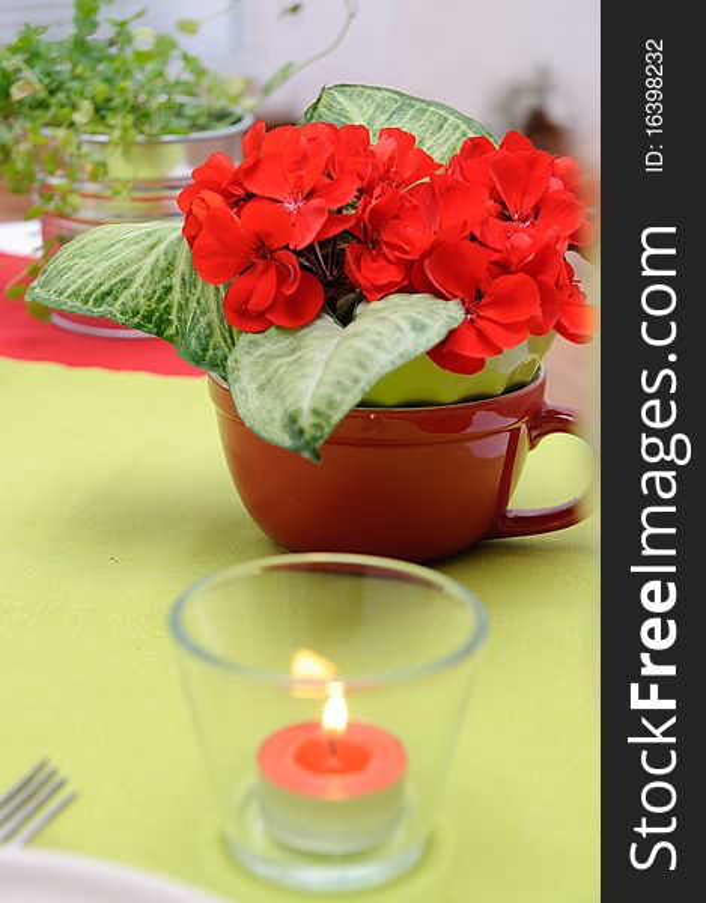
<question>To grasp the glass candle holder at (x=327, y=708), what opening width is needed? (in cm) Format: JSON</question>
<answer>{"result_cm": 7.4}</answer>
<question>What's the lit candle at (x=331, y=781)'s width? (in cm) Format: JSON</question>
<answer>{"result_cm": 4.1}</answer>
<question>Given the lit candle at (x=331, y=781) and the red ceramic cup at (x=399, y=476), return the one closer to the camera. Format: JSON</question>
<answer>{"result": "lit candle"}</answer>
